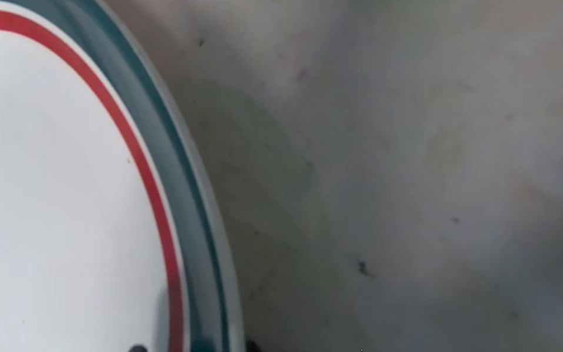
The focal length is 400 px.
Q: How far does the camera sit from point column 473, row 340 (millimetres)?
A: 83 millimetres
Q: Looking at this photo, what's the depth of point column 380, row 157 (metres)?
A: 0.082 metres
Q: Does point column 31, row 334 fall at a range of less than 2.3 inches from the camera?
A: no
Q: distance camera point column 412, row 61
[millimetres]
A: 76 millimetres
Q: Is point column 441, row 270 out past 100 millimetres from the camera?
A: no
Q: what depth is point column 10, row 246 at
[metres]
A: 0.114 metres
